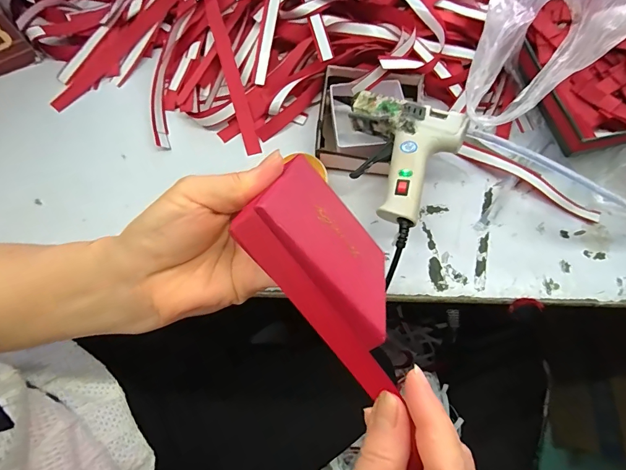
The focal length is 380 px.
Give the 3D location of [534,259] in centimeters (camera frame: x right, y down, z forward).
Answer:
(21.6, 2.4, 36.5)

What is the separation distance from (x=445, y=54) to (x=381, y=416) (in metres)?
0.370

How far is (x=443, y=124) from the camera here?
334 millimetres

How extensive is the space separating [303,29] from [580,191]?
1.119 feet

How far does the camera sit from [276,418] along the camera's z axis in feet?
1.501

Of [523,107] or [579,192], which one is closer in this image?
[523,107]

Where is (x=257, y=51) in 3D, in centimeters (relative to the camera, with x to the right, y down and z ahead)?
(-6.1, -20.3, 42.1)

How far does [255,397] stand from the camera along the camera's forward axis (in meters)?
0.467

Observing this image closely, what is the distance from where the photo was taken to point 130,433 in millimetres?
338

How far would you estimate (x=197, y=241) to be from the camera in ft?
0.628

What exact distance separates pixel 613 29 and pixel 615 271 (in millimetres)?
216

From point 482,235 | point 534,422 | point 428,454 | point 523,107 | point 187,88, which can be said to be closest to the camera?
point 428,454

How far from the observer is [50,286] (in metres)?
0.218

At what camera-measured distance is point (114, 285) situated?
0.658ft

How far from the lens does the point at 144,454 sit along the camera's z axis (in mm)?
332

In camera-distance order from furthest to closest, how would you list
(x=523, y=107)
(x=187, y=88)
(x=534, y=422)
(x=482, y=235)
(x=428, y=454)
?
1. (x=534, y=422)
2. (x=187, y=88)
3. (x=482, y=235)
4. (x=523, y=107)
5. (x=428, y=454)

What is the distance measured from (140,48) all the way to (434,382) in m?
0.788

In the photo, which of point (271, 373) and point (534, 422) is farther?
point (534, 422)

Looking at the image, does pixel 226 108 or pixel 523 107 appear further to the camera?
pixel 226 108

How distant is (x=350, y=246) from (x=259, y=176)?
6.4 cm

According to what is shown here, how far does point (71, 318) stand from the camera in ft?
0.720

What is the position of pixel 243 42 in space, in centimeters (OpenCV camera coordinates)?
(-7.7, -21.4, 42.4)

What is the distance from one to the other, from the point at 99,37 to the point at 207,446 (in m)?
0.481
